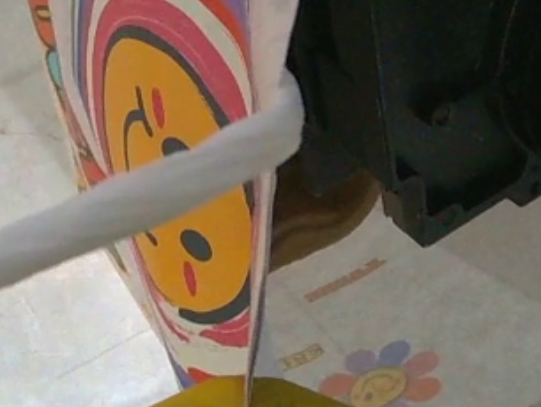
Q1. does the spot at [68, 245] sit further than 9.7 cm away from the lens
A1. No.

Q2. Estimate how far from the lens the spot at [13, 333] is. Give it in centimetres. Just the number.
A2. 32.2

Q3. Taking depth into account, what's the distance between the spot at [13, 333] and the spot at [82, 261], in centimetres? Just the number.
A3. 4.5

Q4. How far does the spot at [59, 292] lie from the point of view of this shot, in centimetres? Just the number.
A4. 32.7

Q5. Which one is more distant from the lens: the spot at [0, 299] or the spot at [407, 128]?
A5. spot at [0, 299]

Q6. How distant is the spot at [68, 245] from the spot at [407, 128], in centimetres? Just the number.
A6. 5.9

Q7. How far away from the viewer does the spot at [38, 376] sit, in centimetres? Just the number.
A7. 33.4

Q8. Depth estimate for the spot at [82, 261], please. Give it in centimetres. Just the number.
A8. 32.8

